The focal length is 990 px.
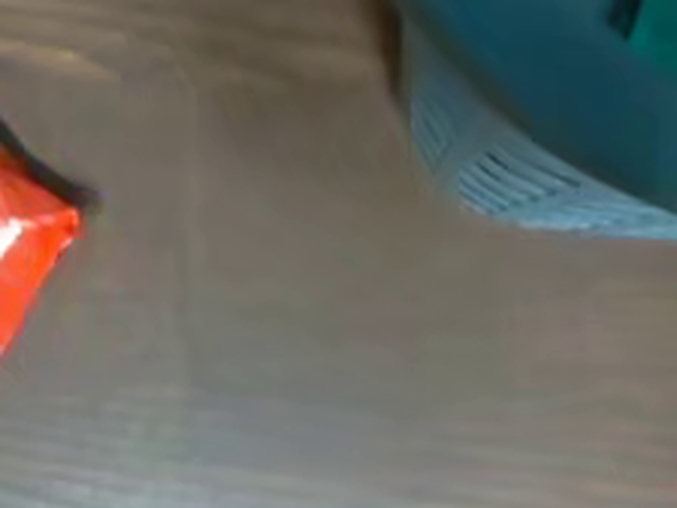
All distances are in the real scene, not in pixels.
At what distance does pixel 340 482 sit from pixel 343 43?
0.181m

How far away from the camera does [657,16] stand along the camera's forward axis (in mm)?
379

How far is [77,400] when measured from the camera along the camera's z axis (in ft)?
1.293

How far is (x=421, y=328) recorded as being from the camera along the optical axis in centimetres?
41.1

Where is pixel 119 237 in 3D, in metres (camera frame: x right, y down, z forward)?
(-0.092, -0.007, 0.403)

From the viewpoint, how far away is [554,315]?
417mm

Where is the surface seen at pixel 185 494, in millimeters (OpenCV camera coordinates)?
(-62, 94, 395)

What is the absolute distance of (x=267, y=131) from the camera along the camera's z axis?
16.31 inches

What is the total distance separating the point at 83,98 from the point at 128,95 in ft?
0.064

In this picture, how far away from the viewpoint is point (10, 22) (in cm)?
40.9

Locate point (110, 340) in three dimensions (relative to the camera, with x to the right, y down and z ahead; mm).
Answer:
(-94, 35, 398)

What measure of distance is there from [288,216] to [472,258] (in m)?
0.078

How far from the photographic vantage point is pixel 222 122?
41.3 centimetres

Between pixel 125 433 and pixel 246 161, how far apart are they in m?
0.121

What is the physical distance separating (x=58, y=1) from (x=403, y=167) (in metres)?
0.166

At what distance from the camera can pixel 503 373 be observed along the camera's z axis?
1.352 feet

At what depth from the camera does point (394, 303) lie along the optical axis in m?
0.411

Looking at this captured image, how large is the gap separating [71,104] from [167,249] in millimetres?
76
